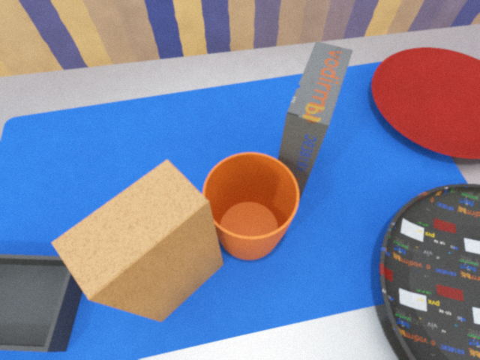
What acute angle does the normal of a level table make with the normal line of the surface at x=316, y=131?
90 degrees.
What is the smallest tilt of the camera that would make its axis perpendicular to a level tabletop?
29 degrees.
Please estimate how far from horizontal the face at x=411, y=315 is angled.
23 degrees.
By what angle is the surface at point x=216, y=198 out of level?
86 degrees.
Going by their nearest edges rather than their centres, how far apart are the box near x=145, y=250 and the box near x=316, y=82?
8 centimetres.
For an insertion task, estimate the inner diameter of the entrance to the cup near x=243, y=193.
7 centimetres.
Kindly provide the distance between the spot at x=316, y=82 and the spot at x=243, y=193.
12 centimetres.
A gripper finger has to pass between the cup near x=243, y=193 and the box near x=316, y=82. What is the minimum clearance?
1 centimetre.
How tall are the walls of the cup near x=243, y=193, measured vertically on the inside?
8 centimetres.
